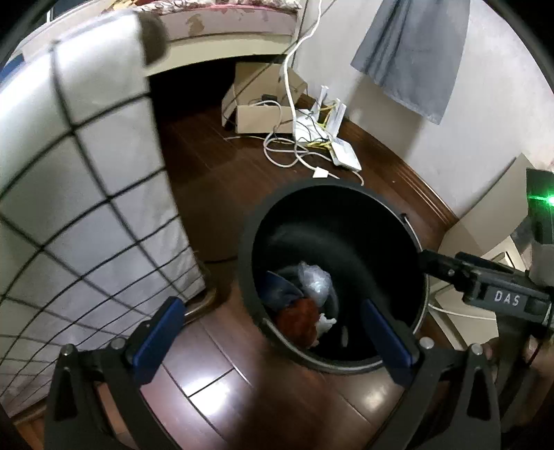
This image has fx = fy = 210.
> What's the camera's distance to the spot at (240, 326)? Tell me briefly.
The camera sees the spot at (240, 326) at a depth of 38.8 centimetres.
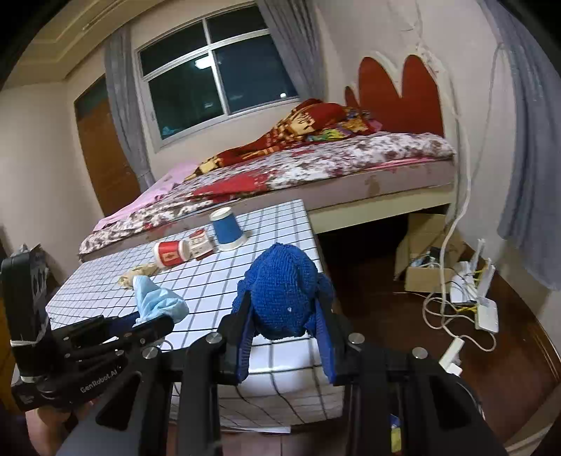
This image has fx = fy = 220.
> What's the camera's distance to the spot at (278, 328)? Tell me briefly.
The camera sees the spot at (278, 328) at a depth of 10.5 centimetres.
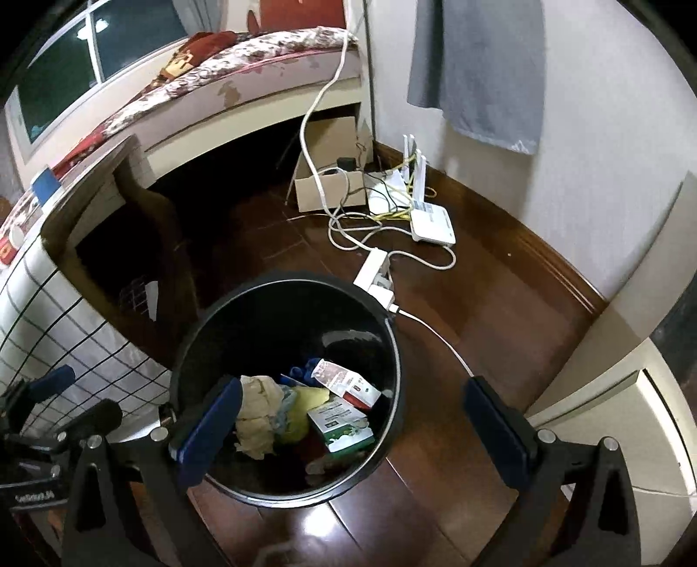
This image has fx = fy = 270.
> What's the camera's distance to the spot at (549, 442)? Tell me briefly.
The camera sees the spot at (549, 442) at a depth of 5.8 centimetres.
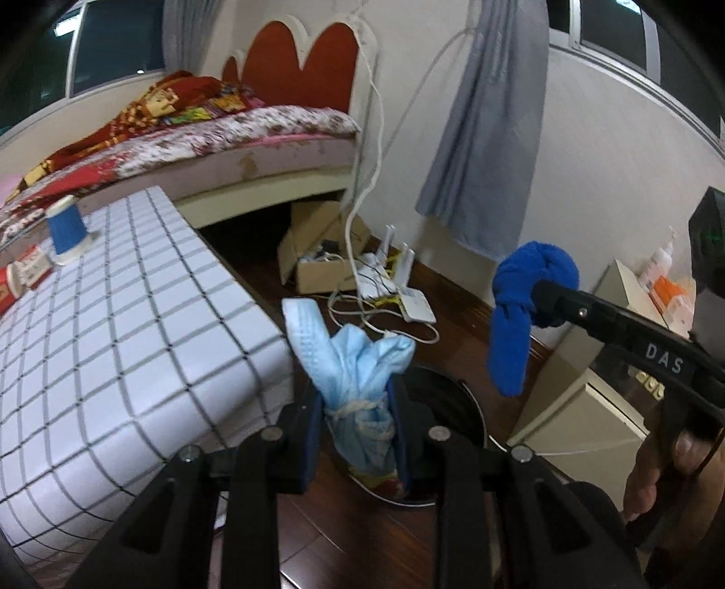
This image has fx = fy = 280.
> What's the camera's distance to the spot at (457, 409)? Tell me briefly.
The camera sees the spot at (457, 409) at a depth of 42.7 centimetres.
